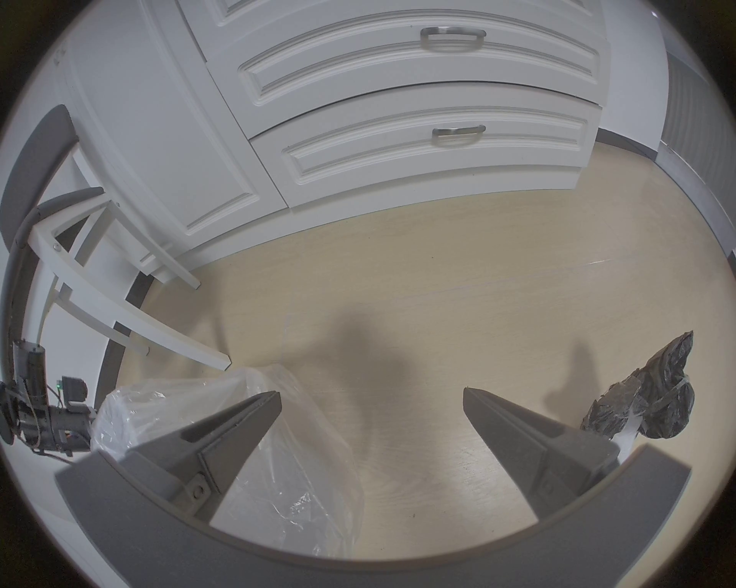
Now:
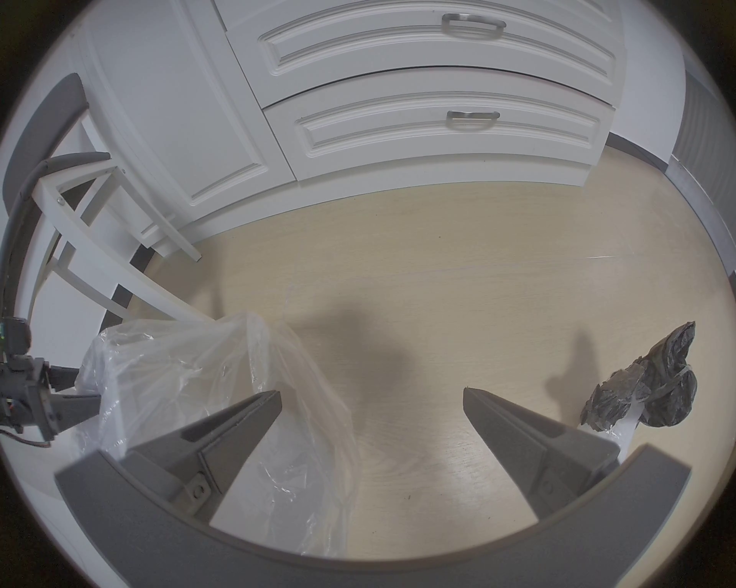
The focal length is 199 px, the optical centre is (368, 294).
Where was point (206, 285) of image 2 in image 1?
[207, 314]
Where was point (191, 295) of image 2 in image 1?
[192, 324]
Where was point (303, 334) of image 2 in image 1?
[304, 362]
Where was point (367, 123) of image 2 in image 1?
[353, 147]
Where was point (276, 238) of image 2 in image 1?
[272, 265]
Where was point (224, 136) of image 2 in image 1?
[214, 167]
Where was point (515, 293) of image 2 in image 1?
[510, 309]
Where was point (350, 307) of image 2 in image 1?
[348, 334]
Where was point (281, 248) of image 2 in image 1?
[278, 276]
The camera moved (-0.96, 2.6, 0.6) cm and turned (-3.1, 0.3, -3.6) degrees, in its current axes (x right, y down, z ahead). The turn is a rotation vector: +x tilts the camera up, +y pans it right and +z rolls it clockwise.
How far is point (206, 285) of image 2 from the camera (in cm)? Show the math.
Same point in image 1: (207, 314)
Lens distortion: too large to triangulate
Depth by eye ≈ 44.2 cm
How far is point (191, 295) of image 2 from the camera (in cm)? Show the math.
Same point in image 1: (192, 324)
Lens distortion: too large to triangulate
Depth by eye ≈ 44.0 cm
